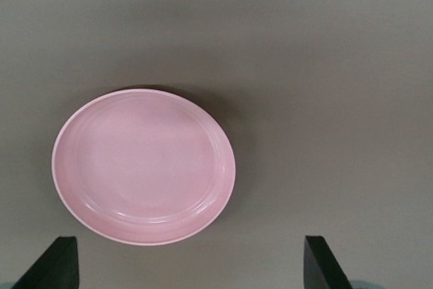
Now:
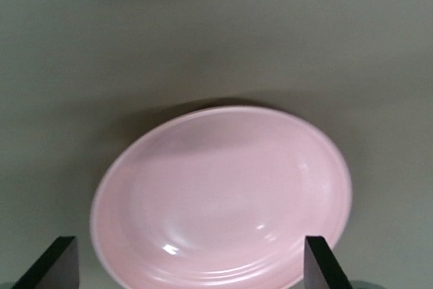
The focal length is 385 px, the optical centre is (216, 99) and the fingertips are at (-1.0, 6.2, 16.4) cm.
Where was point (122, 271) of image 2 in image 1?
[71, 202]
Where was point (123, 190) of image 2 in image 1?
[75, 141]
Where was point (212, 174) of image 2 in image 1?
[140, 141]
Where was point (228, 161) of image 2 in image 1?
[153, 133]
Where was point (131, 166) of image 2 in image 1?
[82, 125]
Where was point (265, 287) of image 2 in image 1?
[172, 234]
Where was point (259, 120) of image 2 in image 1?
[177, 106]
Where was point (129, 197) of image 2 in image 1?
[80, 148]
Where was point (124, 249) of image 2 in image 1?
[73, 186]
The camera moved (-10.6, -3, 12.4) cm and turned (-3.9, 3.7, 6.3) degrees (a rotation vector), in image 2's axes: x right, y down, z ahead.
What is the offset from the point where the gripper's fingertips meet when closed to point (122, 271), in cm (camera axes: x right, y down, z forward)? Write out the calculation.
Same point in image 1: (71, 202)
Lens distortion: small
With the camera's turn undone = (71, 202) rotated by (3.9, -3.7, -6.3) degrees = (56, 193)
Parallax in y = 193 - 271 = -78 px
Pixels from centre = 193 - 99 = 94 px
Depth = (focal length × move down - pixels from centre × move ahead) / parallax = (385 × (-3) - 94 × 12.4) / (-78) = (-1155 - 1165.6) / (-78) = -2320.6 / (-78) = 29.8 cm
Right of the camera ≈ -7.4 cm
Down from the camera ≈ 13.5 cm
From the fingertips = (right, down, depth) - fingertips = (-7.4, 13.5, 29.8) - (-1.0, 6.2, 16.4) = (-6.4, 7.3, 13.4) cm
Between the fingers? no
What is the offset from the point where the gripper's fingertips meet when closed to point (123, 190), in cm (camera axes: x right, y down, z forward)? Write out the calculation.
Same point in image 1: (75, 141)
Lens distortion: small
With the camera's turn undone = (75, 141) rotated by (3.9, -3.7, -6.3) degrees = (51, 132)
Parallax in x = 51 - 123 = -72 px
Pixels from centre = 51 - 216 = -165 px
Depth = (focal length × move right - pixels from centre × move ahead) / parallax = (385 × (-10.6) - (-165) × 12.4) / (-72) = (-4081 - (-2046)) / (-72) = -2035 / (-72) = 28.3 cm
Right of the camera = (x - centre x) × depth / focal length = (123 - 216) × 28.3 / 385 = -6.8 cm
Down from the camera = (y - centre y) × depth / focal length = (190 - 99) × 28.3 / 385 = 6.7 cm
From the fingertips = (right, down, depth) - fingertips = (-6.8, 6.7, 28.3) - (-1.0, 6.2, 16.4) = (-5.8, 0.5, 11.9) cm
Between the fingers? no
